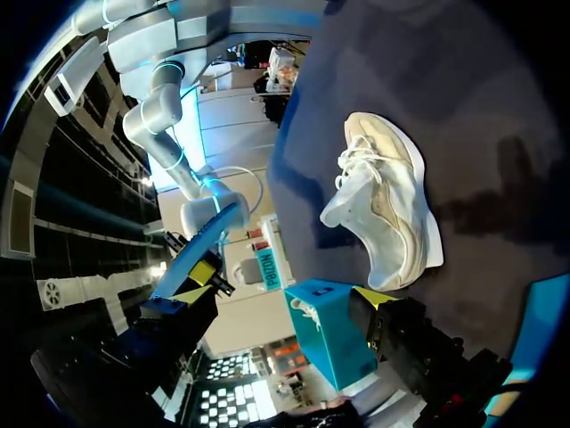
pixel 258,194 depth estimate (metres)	2.325
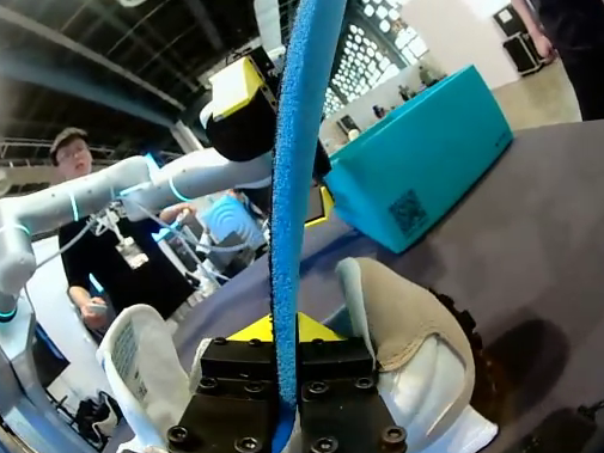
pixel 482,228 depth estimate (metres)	0.220
